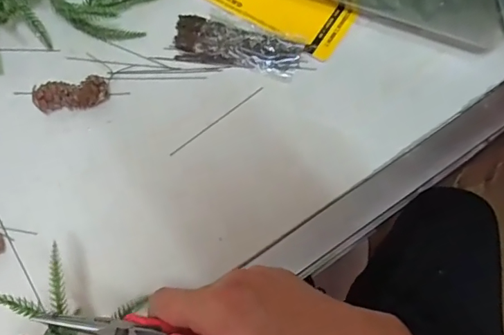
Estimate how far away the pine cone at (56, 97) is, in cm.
39.9
